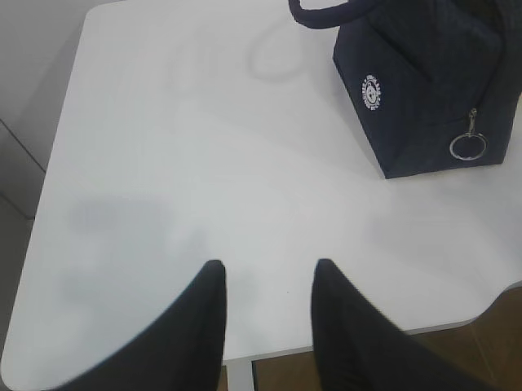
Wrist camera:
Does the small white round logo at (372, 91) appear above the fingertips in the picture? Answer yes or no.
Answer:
Yes.
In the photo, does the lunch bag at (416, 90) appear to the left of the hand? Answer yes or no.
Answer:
no
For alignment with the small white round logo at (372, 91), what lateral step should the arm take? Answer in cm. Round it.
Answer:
Something like 10 centimetres right.
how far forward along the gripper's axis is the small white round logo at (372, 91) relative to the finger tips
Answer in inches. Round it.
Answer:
The small white round logo at (372, 91): 11 inches.
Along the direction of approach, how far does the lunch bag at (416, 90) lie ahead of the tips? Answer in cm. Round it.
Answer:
That'd be 22 centimetres.
